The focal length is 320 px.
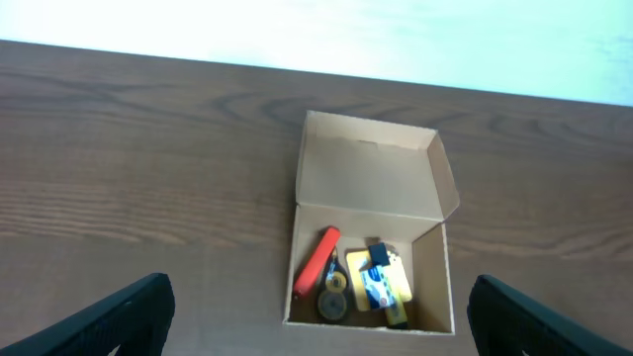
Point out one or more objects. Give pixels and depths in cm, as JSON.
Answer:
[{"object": "marker", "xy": [316, 261], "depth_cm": 43.2}]

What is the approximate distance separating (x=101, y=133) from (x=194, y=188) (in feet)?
0.601

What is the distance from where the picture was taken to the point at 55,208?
17.80 inches

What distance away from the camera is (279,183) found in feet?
1.696

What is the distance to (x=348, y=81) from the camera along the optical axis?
2.085ft

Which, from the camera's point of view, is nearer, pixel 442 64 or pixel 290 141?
pixel 290 141

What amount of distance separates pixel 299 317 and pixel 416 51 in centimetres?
49.9

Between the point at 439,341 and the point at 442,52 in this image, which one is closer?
the point at 439,341

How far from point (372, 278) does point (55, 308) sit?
1.330 ft

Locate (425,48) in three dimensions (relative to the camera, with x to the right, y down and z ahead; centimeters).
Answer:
(19.5, -23.9, 58.8)

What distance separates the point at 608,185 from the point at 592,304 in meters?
0.247

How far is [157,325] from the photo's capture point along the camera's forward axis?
0.091 metres

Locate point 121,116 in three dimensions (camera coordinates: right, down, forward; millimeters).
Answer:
(-331, -104, 531)

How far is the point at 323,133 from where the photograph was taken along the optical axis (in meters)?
0.480

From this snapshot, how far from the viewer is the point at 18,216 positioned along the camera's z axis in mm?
441

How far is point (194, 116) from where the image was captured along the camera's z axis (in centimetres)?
55.1

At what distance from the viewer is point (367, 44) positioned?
1.910ft

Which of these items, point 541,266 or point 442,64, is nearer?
point 541,266
